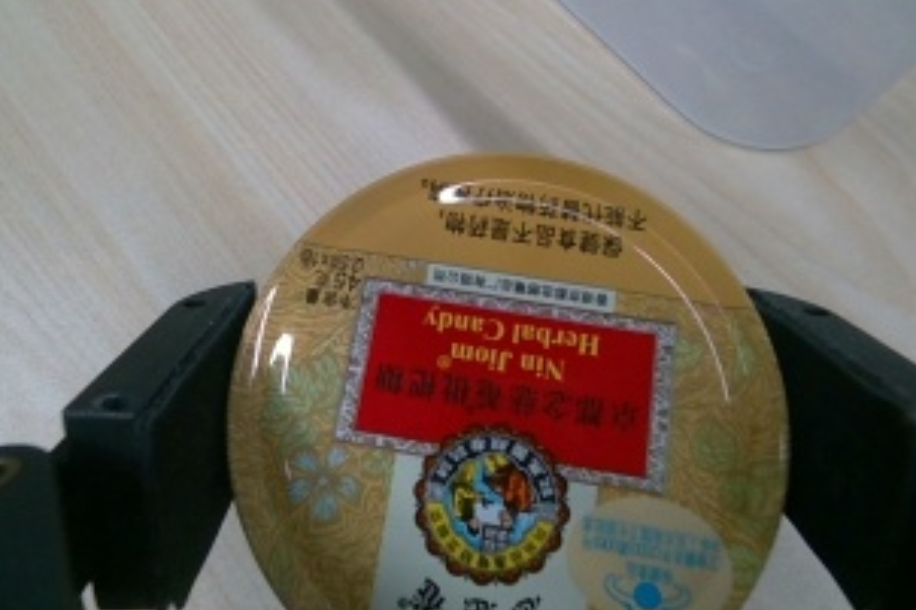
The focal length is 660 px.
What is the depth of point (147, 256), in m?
0.15
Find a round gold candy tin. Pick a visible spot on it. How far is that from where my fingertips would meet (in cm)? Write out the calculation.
Where the fingertips would meet: at (478, 311), depth ≈ 11.2 cm
Round gold candy tin: at (511, 432), depth ≈ 7.3 cm
Ahead = object depth − fingertip depth = 7.3 − 11.2 = -3.9 cm
Right of the fingertips ≈ 0.1 cm
Down from the fingertips ≈ 1.1 cm
Total distance = √(ahead² + right² + down²) = √((-3.9)² + 0.1² + 1.1²) = 4.1 cm
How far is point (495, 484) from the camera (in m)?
0.07
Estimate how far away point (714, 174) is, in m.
0.16
